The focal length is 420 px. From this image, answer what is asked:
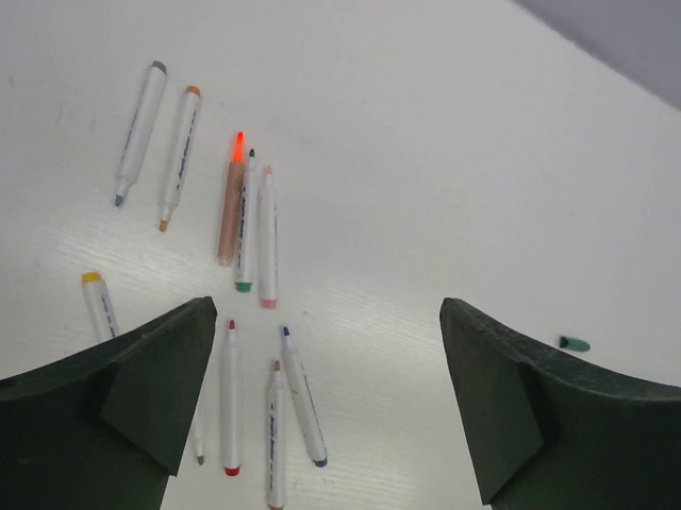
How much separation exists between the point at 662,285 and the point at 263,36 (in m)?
0.499

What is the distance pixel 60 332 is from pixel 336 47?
31.1 centimetres

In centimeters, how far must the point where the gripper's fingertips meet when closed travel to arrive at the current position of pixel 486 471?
7.2

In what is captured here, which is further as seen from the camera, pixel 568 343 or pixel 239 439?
pixel 568 343

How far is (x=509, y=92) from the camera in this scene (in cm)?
42.1

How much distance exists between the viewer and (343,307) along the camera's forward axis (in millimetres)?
346

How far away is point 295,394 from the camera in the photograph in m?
0.324

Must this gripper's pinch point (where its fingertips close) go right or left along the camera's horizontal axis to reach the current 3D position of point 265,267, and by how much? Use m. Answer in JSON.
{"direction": "left", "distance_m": 0.055}

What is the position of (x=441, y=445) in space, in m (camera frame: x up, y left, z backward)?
(-0.163, -0.086, -0.365)

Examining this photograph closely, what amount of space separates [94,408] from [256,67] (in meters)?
0.319

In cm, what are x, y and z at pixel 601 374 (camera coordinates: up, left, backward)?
(-2.2, -5.0, -7.9)

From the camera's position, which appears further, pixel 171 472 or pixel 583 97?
pixel 583 97

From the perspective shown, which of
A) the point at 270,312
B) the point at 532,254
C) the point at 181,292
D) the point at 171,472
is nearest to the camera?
the point at 171,472

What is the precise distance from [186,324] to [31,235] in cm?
22.6

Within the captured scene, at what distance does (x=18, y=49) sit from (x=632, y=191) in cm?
58.5

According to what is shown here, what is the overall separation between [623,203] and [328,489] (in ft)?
1.406

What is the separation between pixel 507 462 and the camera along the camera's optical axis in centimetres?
9.3

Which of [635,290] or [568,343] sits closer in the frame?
[568,343]

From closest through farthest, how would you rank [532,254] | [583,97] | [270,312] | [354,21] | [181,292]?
[181,292]
[270,312]
[354,21]
[532,254]
[583,97]

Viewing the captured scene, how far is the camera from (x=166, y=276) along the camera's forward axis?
0.995ft

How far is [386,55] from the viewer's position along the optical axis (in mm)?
378

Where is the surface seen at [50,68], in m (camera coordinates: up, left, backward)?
(0.135, 0.205, -0.289)

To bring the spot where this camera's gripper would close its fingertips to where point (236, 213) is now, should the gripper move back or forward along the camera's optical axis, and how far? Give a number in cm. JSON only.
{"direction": "forward", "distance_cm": 16.9}

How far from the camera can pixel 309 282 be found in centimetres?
33.9

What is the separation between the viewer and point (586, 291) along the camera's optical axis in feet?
1.425

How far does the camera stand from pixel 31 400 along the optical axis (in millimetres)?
64

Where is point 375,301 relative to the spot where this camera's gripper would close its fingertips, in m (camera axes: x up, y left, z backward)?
(-0.018, -0.033, -0.207)
